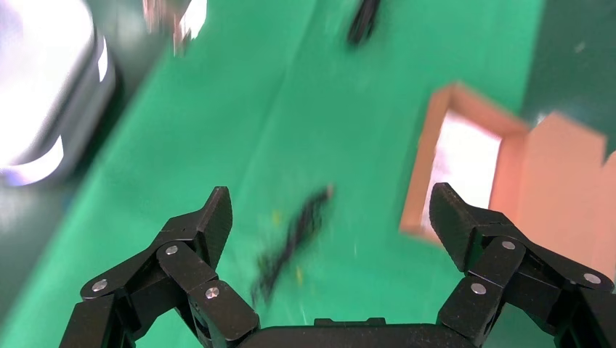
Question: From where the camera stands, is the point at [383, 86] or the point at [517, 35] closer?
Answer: The point at [383, 86] is in front.

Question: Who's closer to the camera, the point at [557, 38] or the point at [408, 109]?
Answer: The point at [408, 109] is closest.

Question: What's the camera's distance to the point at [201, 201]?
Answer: Looks like 41.0cm.

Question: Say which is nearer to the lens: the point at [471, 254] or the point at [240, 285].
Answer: I'd say the point at [471, 254].

